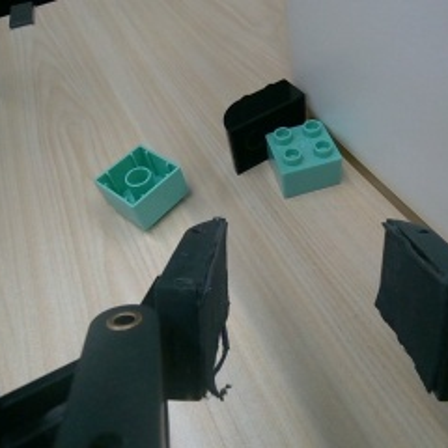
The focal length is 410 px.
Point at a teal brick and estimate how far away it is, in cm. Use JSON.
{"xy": [305, 155], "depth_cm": 20.4}
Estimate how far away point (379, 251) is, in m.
0.188
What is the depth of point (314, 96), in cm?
21.7
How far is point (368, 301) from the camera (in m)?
0.174
